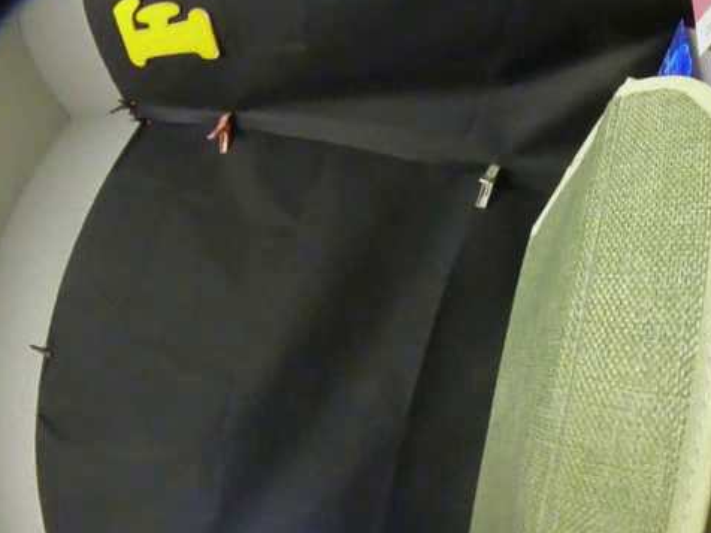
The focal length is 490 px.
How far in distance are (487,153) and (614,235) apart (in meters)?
0.989

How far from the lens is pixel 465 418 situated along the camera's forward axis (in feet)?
2.902

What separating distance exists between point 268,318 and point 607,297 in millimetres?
967

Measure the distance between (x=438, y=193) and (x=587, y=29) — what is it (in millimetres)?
515

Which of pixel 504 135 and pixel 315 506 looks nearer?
pixel 315 506

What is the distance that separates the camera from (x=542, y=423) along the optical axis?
0.128 metres

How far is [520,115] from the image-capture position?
965 mm

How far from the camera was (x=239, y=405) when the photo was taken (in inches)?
39.29

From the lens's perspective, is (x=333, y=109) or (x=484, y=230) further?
(x=333, y=109)

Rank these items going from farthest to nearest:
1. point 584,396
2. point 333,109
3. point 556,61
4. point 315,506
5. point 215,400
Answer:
point 333,109
point 215,400
point 315,506
point 556,61
point 584,396

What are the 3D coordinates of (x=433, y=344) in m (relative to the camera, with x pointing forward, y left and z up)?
(0.953, -0.154, -0.175)

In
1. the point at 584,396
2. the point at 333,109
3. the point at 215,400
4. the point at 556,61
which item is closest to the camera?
the point at 584,396

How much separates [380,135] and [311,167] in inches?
7.18

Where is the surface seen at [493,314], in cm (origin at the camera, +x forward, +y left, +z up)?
(95.0, -27.7, -11.0)

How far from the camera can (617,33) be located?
0.673m

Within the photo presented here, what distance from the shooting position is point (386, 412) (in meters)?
0.924

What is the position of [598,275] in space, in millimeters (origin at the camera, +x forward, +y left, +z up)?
(131, -70, -2)

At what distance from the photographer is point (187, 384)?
104.4cm

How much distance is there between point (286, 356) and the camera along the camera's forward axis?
3.320 ft

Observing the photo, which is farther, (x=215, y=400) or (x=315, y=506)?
(x=215, y=400)

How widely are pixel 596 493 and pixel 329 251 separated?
0.985 m

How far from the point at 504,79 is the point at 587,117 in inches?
7.71

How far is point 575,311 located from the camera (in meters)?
0.132
